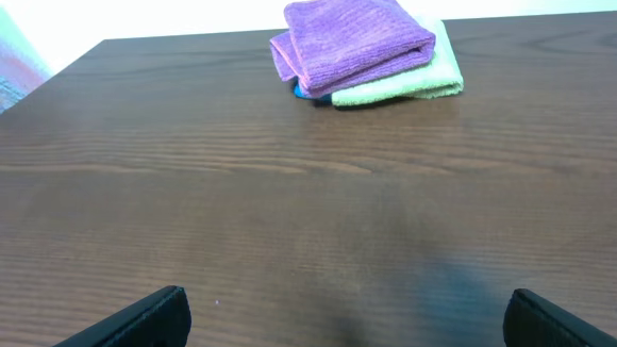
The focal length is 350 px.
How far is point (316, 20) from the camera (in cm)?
38.8
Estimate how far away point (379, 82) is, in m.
0.373
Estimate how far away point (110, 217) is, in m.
0.316
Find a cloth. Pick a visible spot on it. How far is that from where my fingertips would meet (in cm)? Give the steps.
Where the fingertips would meet: pixel (339, 304), depth ≈ 9.5 cm
Cloth: pixel (353, 42), depth ≈ 36.0 cm
Forward = object depth - fingertip depth = 36.0 - 9.5 = 26.5 cm
Right of the fingertips ≈ 1.2 cm
Down from the fingertips ≈ -18.0 cm
Total distance = √(forward² + right² + down²) = √(26.5² + 1.2² + (-18.0)²) = 32.1 cm
